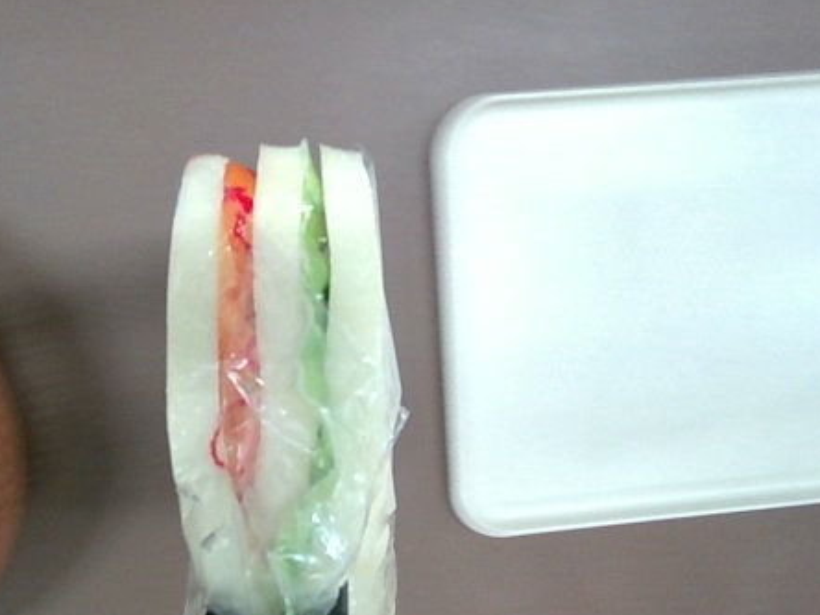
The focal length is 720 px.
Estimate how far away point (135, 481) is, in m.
0.44
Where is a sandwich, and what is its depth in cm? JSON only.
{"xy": [281, 405], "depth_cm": 12.7}
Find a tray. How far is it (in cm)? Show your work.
Position in the image: (704, 292)
Opposite edges: (691, 82), (723, 511)
Size in the image = sqrt((723 - 691)^2 + (511 - 82)^2) = 430 px
Actual size: about 27.0 cm
Distance = focal length * actual size / size in the image = 720 * 27.0 / 430 = 45.2 cm
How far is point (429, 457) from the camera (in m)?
0.45
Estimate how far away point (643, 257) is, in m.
0.42
